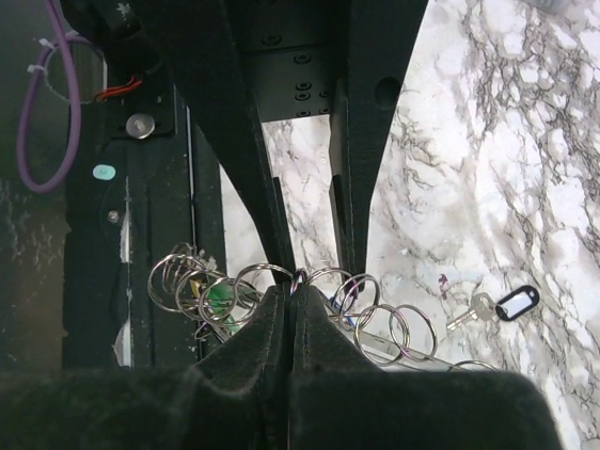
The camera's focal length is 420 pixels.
[request] What's the camera depth reading for the dark-headed key near 503,303? No need to be exact.
[reply] Approximately 392mm.
[request] What's the depth to the spot at pixel 516,95? No need to be exact.
[reply] Approximately 467mm.
[request] please estimate depth for the spot at pixel 210,432
No need to be exact.
[reply] Approximately 43mm.
[request] How far does the camera sit from the spot at pixel 420,155? No need to be exact.
[reply] Approximately 445mm.
[request] Say the depth of the spot at pixel 414,34. No need to be exact.
[reply] Approximately 110mm.
[request] please estimate depth for the spot at pixel 327,66
No need to be exact.
[reply] Approximately 149mm.
[request] how far away is the spot at pixel 469,287 from the camera in this shot
No need to be exact.
[reply] Approximately 401mm.
[request] Can you tell how far the spot at pixel 82,196 is from the camera? No need to be exact.
[reply] Approximately 430mm.
